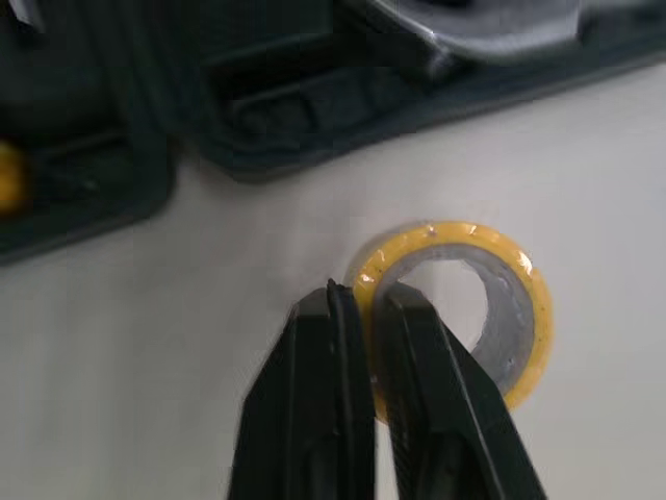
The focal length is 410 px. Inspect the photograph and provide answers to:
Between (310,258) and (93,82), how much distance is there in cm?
8.0

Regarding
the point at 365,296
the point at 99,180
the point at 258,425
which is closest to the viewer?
the point at 258,425

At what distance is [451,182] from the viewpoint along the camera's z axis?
14.2 cm

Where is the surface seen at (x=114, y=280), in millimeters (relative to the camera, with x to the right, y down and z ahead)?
(-68, 9, 126)

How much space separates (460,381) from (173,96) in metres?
0.103

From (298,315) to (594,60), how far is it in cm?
13.1

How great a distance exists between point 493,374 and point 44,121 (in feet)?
0.455

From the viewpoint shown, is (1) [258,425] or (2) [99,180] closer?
(1) [258,425]

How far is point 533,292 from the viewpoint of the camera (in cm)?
9.6

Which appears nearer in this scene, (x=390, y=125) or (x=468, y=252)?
(x=468, y=252)

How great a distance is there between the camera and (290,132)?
0.406ft

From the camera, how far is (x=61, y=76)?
11.1 cm

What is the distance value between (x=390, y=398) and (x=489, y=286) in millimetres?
49

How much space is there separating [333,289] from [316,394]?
0.032m

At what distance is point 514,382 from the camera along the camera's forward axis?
0.097 meters

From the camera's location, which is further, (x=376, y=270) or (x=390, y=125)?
(x=390, y=125)

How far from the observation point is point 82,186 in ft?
0.383

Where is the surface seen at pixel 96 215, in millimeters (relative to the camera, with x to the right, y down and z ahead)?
(-66, -10, 114)

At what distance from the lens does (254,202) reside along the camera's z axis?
5.30 inches

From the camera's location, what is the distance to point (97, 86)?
11.2 centimetres

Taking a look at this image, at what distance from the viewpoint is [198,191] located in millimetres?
133

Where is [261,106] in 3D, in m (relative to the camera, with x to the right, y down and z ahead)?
(-0.022, -0.044, 0.124)

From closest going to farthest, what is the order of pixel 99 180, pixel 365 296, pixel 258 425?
1. pixel 258 425
2. pixel 365 296
3. pixel 99 180
